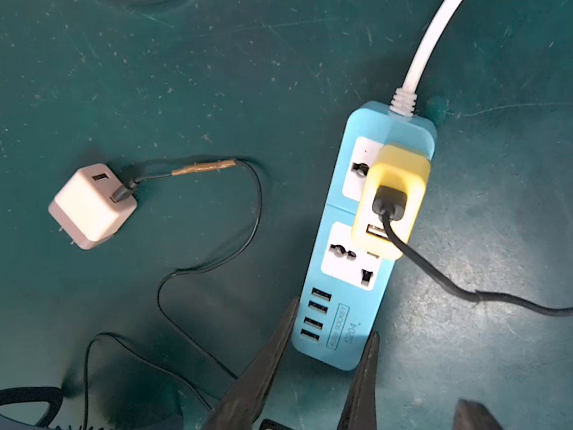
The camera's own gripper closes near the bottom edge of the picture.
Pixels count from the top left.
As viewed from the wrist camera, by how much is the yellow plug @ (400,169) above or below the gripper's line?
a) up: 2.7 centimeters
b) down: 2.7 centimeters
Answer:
a)
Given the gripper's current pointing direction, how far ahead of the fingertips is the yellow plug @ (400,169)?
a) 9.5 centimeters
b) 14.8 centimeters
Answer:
a)
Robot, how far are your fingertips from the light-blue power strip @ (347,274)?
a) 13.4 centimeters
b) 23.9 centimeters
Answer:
a)
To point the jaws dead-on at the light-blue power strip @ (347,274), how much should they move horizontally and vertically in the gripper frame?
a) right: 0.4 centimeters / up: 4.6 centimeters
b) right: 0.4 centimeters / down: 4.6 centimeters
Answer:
b)
